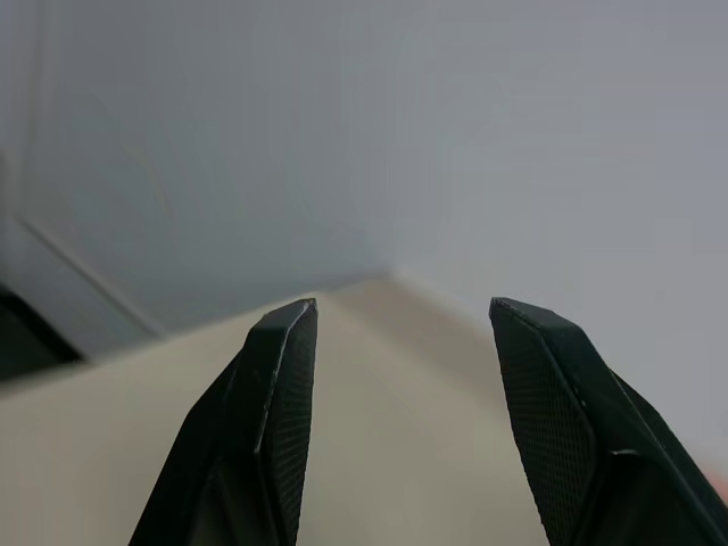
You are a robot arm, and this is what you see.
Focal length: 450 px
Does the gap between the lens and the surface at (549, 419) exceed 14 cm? nope
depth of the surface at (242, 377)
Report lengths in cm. approx. 6.8 cm
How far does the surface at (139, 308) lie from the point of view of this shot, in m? approx. 0.912 m
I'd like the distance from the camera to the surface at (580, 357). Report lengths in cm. approx. 6.9 cm
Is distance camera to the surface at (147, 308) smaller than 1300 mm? yep
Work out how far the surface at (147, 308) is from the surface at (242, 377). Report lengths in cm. approx. 93.2 cm
